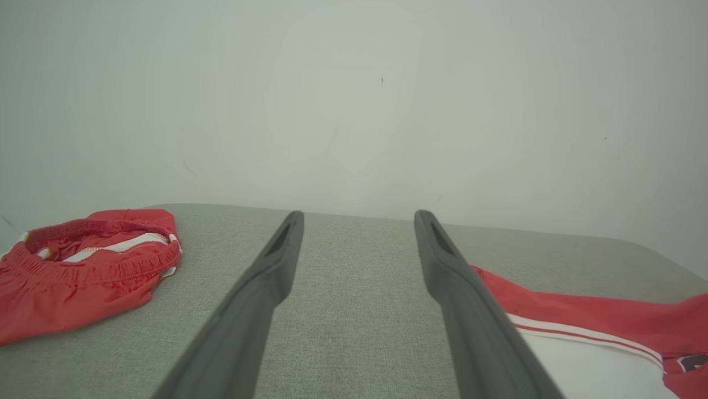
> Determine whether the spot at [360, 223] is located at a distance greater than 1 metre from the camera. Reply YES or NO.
NO.
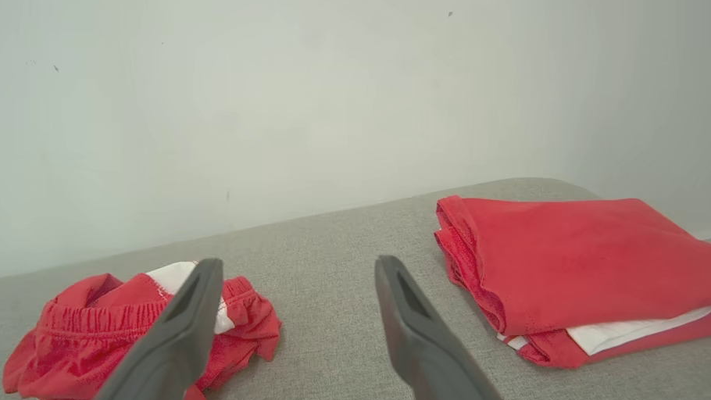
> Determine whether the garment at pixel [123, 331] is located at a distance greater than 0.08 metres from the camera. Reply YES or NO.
YES.
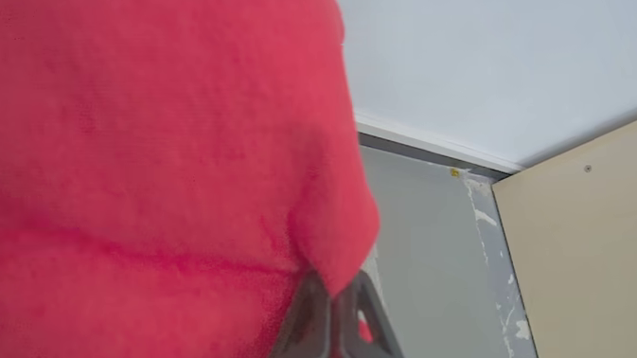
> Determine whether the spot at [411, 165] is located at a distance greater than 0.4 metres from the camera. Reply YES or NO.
YES.
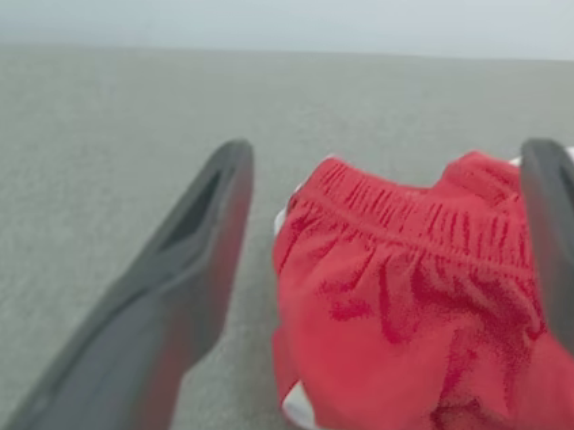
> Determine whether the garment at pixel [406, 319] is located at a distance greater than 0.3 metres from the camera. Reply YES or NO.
NO.
